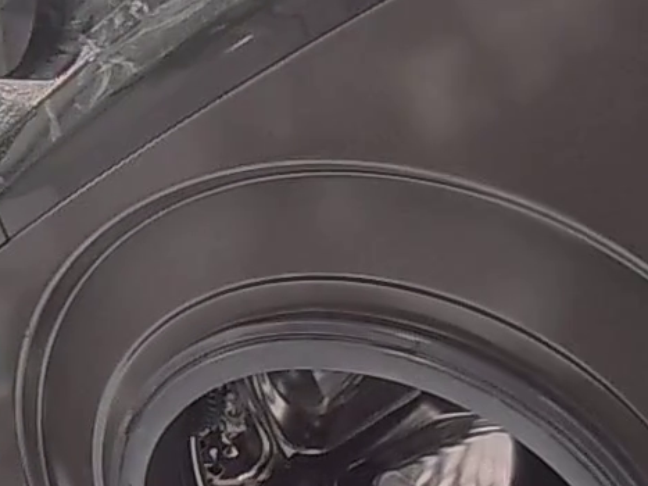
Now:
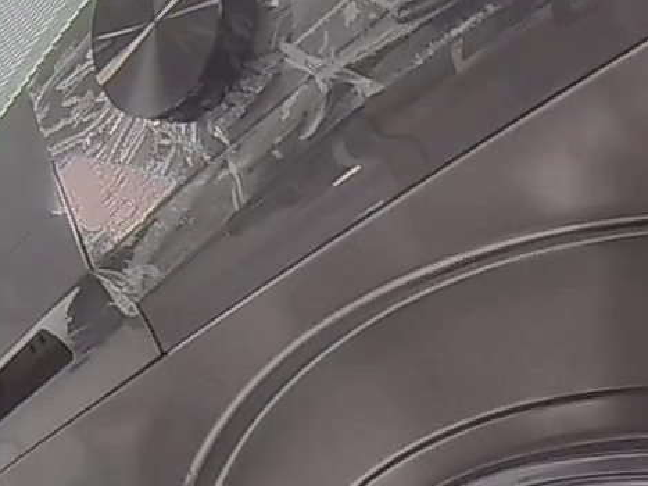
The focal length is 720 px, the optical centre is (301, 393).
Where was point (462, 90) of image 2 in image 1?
[189, 74]
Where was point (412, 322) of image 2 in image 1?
[168, 225]
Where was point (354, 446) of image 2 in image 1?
[138, 310]
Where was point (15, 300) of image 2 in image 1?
out of view
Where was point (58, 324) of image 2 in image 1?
out of view
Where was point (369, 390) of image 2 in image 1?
[145, 270]
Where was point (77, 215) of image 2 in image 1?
out of view
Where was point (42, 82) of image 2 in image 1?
out of view
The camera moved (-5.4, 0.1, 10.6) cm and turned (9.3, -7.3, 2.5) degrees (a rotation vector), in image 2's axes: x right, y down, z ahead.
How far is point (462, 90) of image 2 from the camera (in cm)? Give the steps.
Same point in image 1: (189, 74)
Lens distortion: too large to triangulate
Estimated depth ≈ 17.3 cm
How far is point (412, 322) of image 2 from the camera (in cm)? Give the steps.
Same point in image 1: (168, 225)
Lens distortion: small
Corrected for the turn = (168, 225) rotated by (-9.3, 7.3, -2.5) degrees = (259, 350)
Shift in x = 259 - 412 = -153 px
Pixels from centre = 259 - 301 = -42 px
Depth = (focal length · move right - pixels from centre · move ahead) / shift = (720 · (-5.4) - (-42) · 10.6) / (-153) = (-3888 - (-445.2)) / (-153) = -3442.8 / (-153) = 22.5 cm
